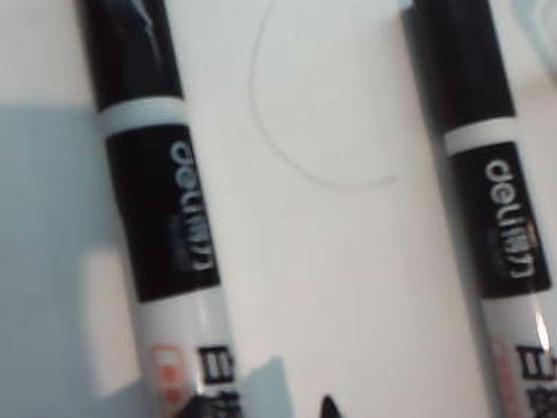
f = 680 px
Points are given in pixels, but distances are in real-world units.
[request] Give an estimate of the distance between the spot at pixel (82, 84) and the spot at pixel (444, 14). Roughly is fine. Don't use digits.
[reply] Seven centimetres
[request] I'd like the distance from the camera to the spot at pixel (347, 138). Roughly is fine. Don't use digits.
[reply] Thirteen centimetres
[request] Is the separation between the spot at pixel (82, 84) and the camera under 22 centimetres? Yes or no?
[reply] Yes
